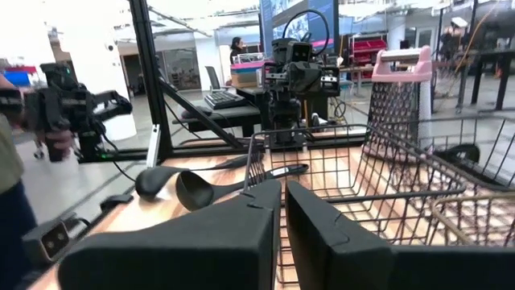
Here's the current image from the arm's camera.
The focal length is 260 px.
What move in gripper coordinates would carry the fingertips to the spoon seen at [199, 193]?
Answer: left 12.4 centimetres; down 20.7 centimetres; forward 34.4 centimetres
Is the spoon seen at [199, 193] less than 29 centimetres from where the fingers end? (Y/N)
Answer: N
